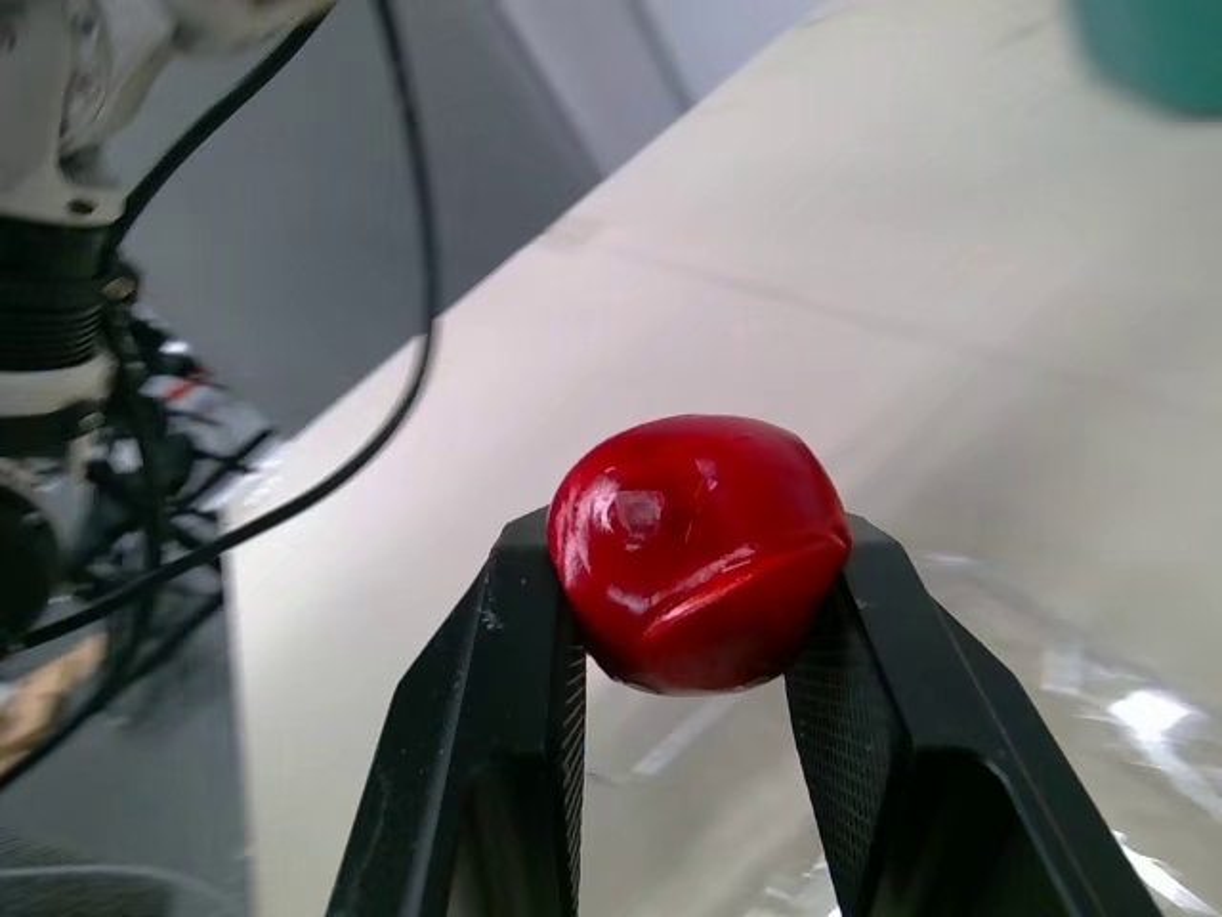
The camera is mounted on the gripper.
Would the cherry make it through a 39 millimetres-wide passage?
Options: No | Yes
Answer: Yes
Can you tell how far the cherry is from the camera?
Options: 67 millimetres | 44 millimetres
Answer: 67 millimetres
